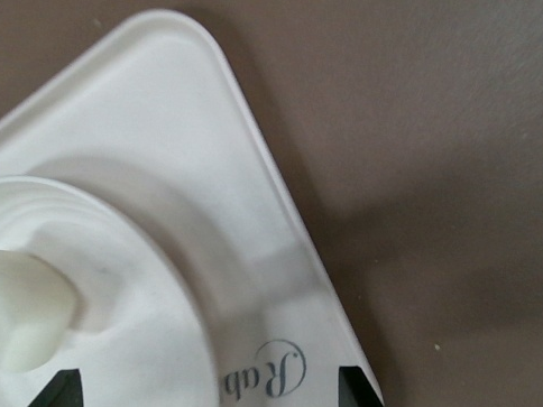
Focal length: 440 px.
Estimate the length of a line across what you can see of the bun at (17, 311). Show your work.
Physical size: about 6.7 cm
Endpoints: (6, 371), (29, 254)
Size in the image = sqrt((29 - 6)^2 + (371 - 254)^2) = 119 px
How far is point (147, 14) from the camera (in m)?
0.204
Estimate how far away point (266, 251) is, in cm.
20.5
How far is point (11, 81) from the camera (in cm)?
24.9
